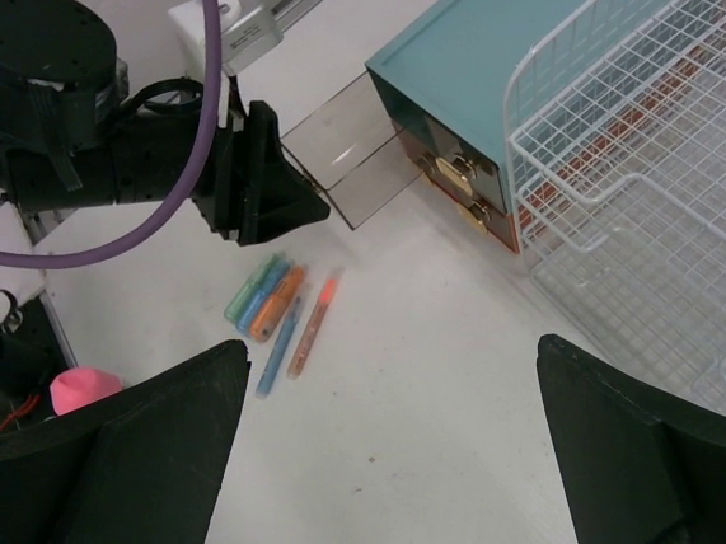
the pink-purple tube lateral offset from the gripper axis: 0.094 m left
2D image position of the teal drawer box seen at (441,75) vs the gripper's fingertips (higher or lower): higher
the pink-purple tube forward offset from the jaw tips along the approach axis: 0.159 m
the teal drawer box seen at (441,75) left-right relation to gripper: right
